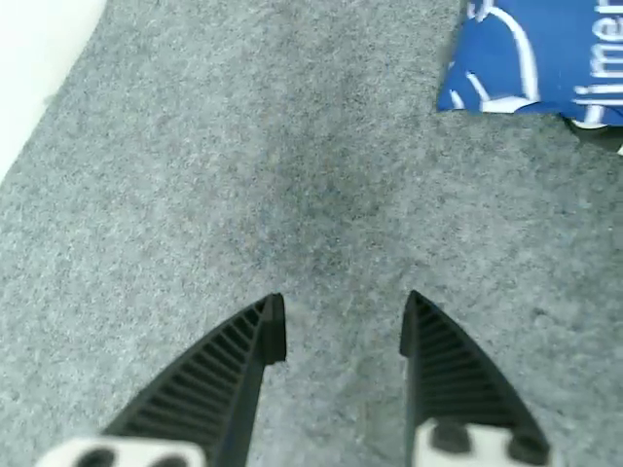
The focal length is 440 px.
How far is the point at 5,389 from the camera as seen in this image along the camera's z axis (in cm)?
29.1

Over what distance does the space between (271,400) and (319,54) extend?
20.6cm

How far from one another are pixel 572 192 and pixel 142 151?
0.844 ft

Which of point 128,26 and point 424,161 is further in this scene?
point 128,26

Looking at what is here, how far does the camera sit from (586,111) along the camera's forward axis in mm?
211

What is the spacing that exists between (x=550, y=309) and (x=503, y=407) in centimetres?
15.3

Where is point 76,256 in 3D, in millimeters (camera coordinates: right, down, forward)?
(-156, 14, 294)

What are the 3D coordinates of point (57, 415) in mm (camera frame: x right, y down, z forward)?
(-158, 114, 276)

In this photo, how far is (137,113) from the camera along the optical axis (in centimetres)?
30.2

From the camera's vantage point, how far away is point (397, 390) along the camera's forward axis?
227mm

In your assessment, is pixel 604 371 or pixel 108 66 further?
pixel 108 66

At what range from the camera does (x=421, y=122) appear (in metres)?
0.247

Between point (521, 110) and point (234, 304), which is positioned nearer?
point (521, 110)

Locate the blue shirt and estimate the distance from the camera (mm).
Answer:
(531,58), 215 mm

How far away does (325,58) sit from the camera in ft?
0.886

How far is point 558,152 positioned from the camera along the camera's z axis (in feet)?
0.742

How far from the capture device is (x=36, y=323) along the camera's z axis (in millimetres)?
293

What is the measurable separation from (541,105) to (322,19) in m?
0.140
